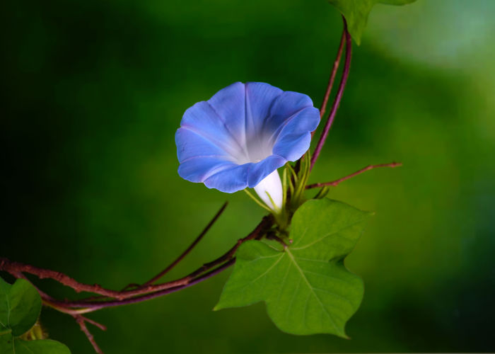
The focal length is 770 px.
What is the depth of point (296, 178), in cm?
29.9
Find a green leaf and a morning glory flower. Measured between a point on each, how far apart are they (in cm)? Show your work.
Green leaf: at (303, 271), depth: about 29.0 cm
Morning glory flower: at (245, 139), depth: about 29.2 cm
Offset in the image plane: about 5.5 cm
Depth offset = 29.2 - 29.0 = 0.2 cm
Straight-line distance = sqrt(offset in the image plane^2 + depth offset^2) = sqrt(5.5^2 + 0.2^2) = 5.5 cm
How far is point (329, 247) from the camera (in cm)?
28.9
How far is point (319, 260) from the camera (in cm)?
29.0
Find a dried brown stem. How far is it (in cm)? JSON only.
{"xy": [353, 175], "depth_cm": 29.9}
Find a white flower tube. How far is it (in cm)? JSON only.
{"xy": [271, 190], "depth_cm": 29.1}
